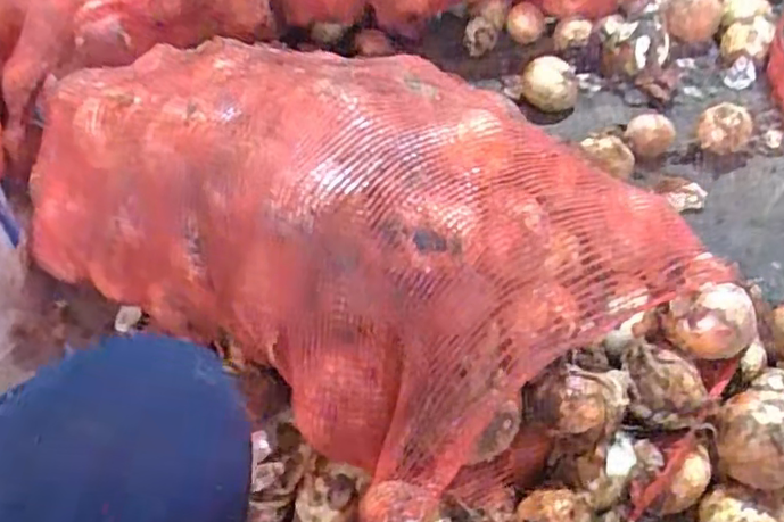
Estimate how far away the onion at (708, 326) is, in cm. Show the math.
Opposite edges: (659, 322), (757, 322)
Actual size ≈ 9.2 cm
Size in pixels = 757 - 659 = 98 px
Focal length ≈ 700 px
Depth = focal length * actual size / size in pixels = 700 * 9.2 / 98 = 65.7 cm
